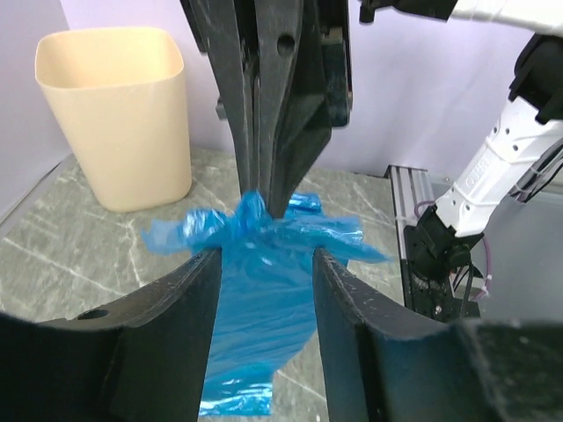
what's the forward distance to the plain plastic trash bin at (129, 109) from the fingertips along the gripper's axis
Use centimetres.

~35 cm

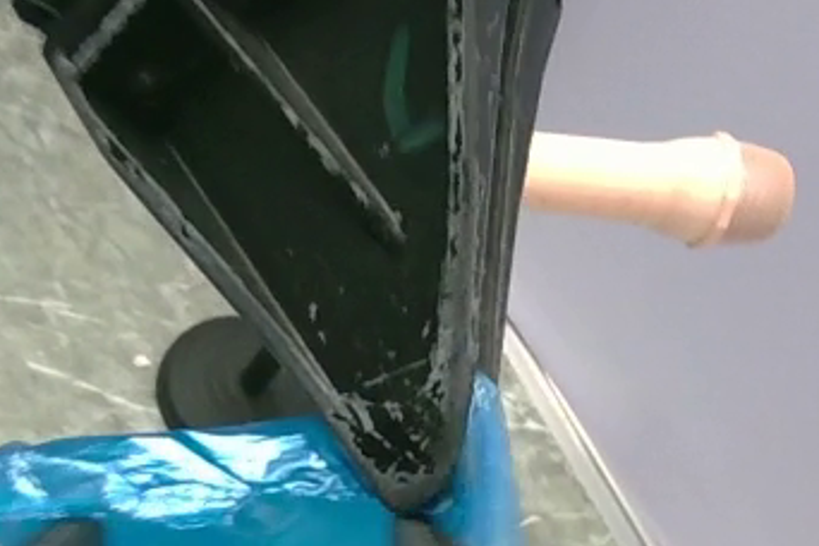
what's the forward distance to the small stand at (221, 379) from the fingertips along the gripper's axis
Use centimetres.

~30 cm

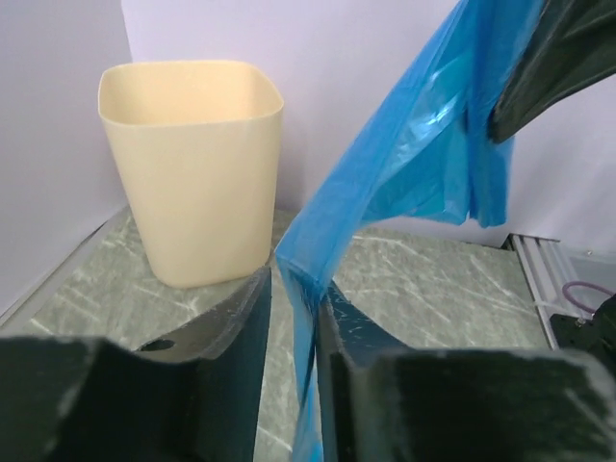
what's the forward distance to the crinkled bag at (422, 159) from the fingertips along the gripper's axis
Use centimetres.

~3 cm

